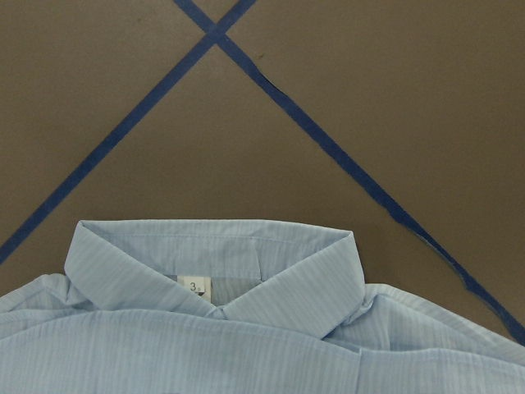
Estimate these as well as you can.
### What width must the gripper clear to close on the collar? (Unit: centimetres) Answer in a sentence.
The real width of the collar is roughly 6.4 centimeters.

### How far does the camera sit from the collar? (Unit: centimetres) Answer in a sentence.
Measured from the camera, the collar is 24.3 centimeters away.

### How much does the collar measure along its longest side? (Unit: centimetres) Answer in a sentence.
Taking its longest dimension, the collar measures about 19.0 centimeters.

